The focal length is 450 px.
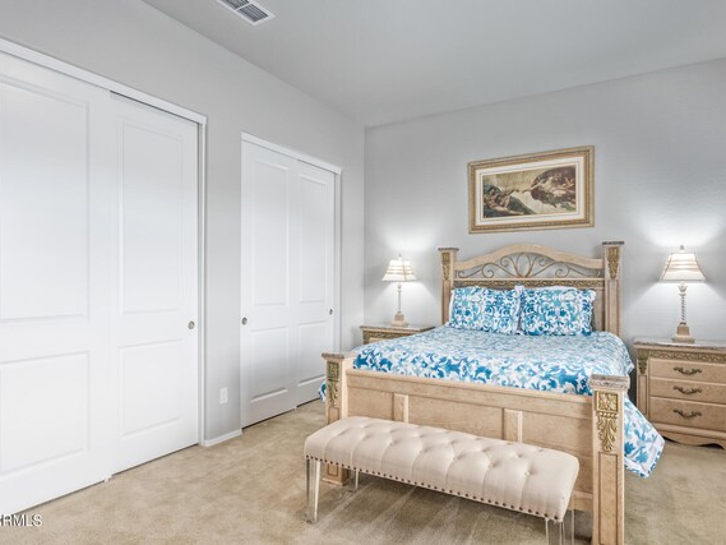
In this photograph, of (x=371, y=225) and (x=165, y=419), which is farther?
(x=371, y=225)

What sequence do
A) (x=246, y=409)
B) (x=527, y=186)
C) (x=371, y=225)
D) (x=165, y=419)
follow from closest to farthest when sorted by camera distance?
1. (x=165, y=419)
2. (x=246, y=409)
3. (x=527, y=186)
4. (x=371, y=225)

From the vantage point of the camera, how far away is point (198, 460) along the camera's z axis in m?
2.97

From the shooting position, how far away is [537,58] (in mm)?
3503

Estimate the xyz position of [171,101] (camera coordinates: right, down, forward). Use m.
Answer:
(-1.28, -1.14, 3.01)

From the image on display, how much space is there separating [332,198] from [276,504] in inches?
121

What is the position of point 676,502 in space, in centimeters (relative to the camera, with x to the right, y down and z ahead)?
(166, 121, 240)

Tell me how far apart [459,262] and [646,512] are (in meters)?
2.62

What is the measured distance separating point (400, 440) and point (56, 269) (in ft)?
6.60

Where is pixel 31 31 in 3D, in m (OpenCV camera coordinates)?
(-1.69, -1.23, 2.30)

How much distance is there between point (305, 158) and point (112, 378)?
2515mm

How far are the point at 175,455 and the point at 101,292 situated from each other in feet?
4.00

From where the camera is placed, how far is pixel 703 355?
10.5 feet

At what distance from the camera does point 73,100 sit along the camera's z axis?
251cm

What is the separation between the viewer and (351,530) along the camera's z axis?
2139mm

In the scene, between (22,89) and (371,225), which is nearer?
(22,89)

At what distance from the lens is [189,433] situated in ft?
10.5

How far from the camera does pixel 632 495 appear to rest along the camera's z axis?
97.1 inches

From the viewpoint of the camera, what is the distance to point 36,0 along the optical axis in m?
2.33

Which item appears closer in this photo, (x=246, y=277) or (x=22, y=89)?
(x=22, y=89)

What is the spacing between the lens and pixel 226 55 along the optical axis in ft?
11.2

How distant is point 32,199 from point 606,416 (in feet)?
9.68

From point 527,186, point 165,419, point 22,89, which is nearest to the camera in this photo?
point 22,89
